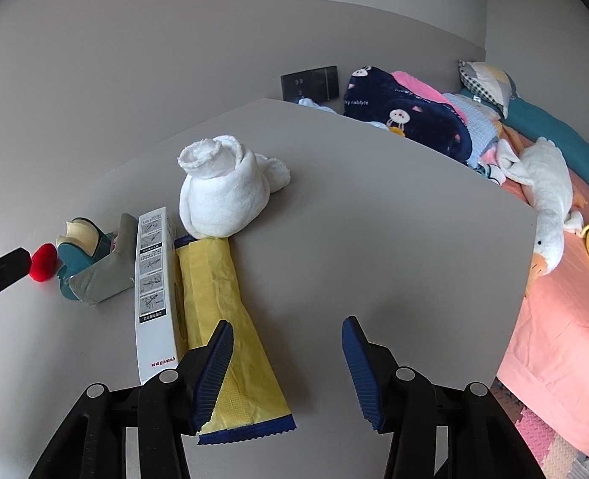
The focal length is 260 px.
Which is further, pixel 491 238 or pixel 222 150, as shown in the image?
pixel 491 238

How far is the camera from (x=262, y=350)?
128mm

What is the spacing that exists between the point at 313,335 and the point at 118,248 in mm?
148

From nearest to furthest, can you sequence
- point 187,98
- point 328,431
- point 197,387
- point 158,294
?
1. point 197,387
2. point 328,431
3. point 158,294
4. point 187,98

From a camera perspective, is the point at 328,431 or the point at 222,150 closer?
the point at 328,431

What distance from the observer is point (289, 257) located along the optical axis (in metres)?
0.184

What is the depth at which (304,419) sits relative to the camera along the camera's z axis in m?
0.110

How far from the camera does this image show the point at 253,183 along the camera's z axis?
0.162 meters

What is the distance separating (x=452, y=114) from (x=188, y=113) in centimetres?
50.1

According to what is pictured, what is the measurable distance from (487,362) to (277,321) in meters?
0.138

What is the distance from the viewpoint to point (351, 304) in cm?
15.5

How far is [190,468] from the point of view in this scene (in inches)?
3.50

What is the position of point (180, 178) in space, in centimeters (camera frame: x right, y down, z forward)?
(-13.0, -7.2, 27.5)

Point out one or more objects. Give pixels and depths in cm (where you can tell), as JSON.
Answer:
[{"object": "rolled white towel", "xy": [224, 191], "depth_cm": 15.1}, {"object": "white printed box", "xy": [156, 289], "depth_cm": 14.0}, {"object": "yellow wrapper", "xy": [224, 314]}]

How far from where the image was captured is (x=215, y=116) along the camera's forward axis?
0.416m

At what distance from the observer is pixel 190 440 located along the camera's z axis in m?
0.100

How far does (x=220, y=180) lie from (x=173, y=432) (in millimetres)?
132

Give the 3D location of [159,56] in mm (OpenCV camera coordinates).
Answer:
(-200, -286, 285)
